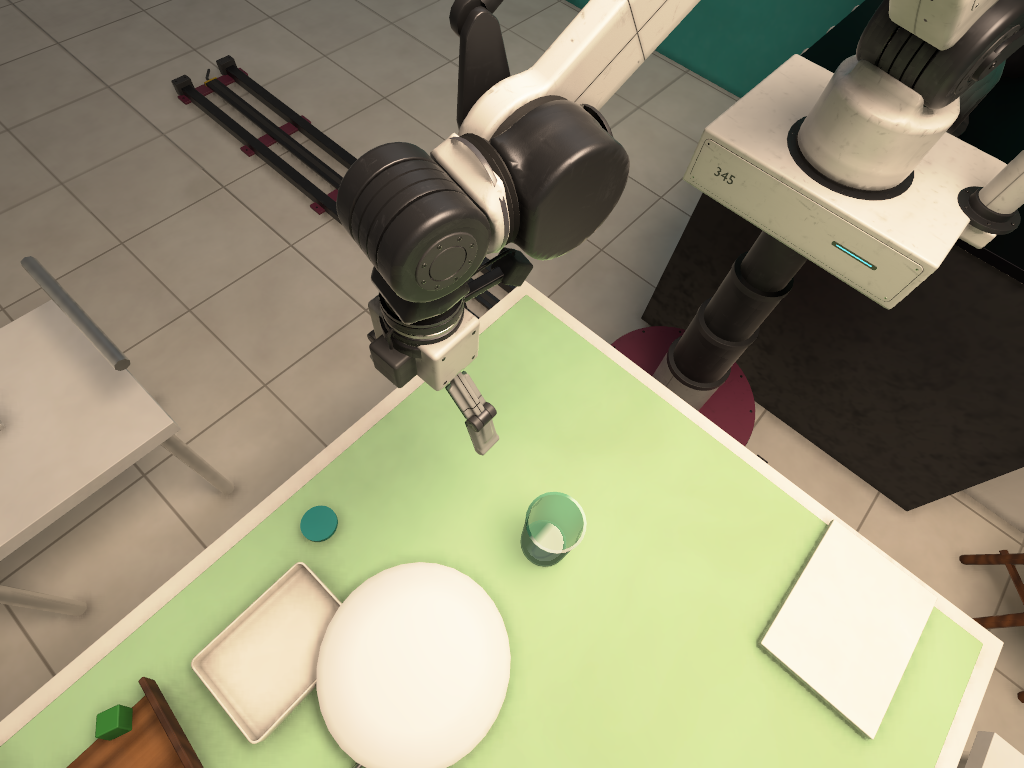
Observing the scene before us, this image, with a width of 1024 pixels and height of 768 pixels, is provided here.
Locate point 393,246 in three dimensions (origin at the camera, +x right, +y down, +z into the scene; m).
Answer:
(-0.067, -0.078, 0.311)

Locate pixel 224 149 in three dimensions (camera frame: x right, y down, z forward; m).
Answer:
(-1.187, -0.969, 2.264)

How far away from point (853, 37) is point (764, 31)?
1.201m

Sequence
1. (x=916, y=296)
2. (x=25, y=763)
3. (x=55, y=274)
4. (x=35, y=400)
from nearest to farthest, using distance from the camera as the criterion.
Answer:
(x=25, y=763) → (x=35, y=400) → (x=916, y=296) → (x=55, y=274)

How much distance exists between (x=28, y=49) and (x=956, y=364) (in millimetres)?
3739

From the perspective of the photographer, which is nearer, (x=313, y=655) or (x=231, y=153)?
(x=313, y=655)

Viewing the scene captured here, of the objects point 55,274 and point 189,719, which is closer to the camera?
point 189,719

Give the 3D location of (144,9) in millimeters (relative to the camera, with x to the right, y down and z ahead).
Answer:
(-1793, -1827, 2674)

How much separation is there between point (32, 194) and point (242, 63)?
1.060 meters

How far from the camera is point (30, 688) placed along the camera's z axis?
133.9 cm

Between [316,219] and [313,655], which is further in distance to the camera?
[316,219]

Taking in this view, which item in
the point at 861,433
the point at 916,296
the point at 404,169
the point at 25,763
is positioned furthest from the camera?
the point at 861,433

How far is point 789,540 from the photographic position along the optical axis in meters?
0.896

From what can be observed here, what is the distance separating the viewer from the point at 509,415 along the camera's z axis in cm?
96.3

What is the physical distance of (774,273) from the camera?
3.411 feet

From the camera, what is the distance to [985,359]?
4.165 feet

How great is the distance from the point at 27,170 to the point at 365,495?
2.298m

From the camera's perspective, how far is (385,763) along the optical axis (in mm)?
683

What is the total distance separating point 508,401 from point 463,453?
0.126 meters

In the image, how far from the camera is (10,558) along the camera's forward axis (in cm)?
147.2

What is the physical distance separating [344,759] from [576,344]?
29.03 inches

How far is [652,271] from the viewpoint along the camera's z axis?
2132 mm

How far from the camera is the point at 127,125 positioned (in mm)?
2286
